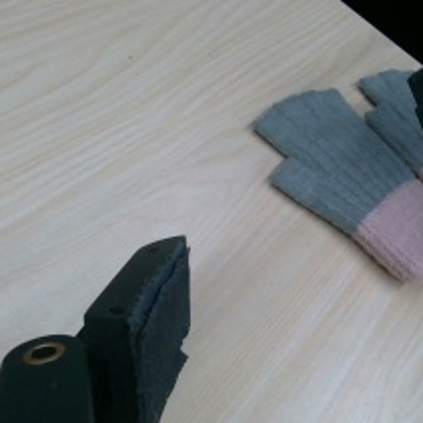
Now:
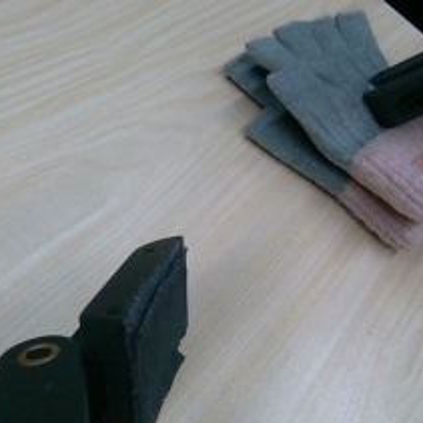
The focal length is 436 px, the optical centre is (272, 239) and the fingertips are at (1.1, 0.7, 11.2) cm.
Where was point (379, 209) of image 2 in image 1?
[388, 246]
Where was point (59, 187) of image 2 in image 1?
[118, 240]
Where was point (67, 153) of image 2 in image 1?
[122, 211]
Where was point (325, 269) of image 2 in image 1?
[341, 301]
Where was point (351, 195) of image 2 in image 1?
[363, 234]
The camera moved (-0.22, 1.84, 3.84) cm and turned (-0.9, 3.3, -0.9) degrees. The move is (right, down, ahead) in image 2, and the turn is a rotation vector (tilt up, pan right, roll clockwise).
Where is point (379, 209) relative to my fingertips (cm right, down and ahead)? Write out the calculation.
In image 1: (388, 246)
Lens distortion: small
Corrected for the turn = (388, 246) rotated by (0.9, -3.3, 0.9) degrees = (361, 241)
Shift in y = 241 - 209 = 32 px
Pixels from centre = 241 - 239 = 2 px
Depth = (focal length * move down - pixels from centre * move ahead) / shift = (436 * 1.84 - 2 * 3.84) / 32 = (802.24 - 7.68) / 32 = 794.56 / 32 = 24.8 cm
Right of the camera = (x - centre x) * depth / focal length = (379 - 272) * 24.8 / 436 = 6.1 cm
Down from the camera = (y - centre y) * depth / focal length = (209 - 239) * 24.8 / 436 = -1.7 cm
Offset = (right, down, depth) - fingertips = (6.1, -1.7, 24.8) - (1.1, 0.7, 11.2) = (5.0, -2.4, 13.6) cm
If I closed now, would that point be between the fingertips? no
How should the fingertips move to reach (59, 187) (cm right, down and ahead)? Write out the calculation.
In image 1: (118, 240)
Lens distortion: small
Corrected for the turn = (118, 240) rotated by (0.9, -3.3, 0.9) degrees = (89, 230)
Shift in y = 230 - 187 = 43 px
Pixels from centre = 230 - 239 = -9 px
Depth = (focal length * move down - pixels from centre * move ahead) / shift = (436 * 1.84 - (-9) * 3.84) / 43 = (802.24 - (-34.56)) / 43 = 836.8 / 43 = 19.5 cm
Right of the camera = (x - centre x) * depth / focal length = (59 - 272) * 19.5 / 436 = -9.5 cm
Down from the camera = (y - centre y) * depth / focal length = (187 - 239) * 19.5 / 436 = -2.3 cm
Offset = (right, down, depth) - fingertips = (-9.5, -2.3, 19.5) - (1.1, 0.7, 11.2) = (-10.6, -3.0, 8.3) cm
If I closed now, would that point be between the fingertips? no
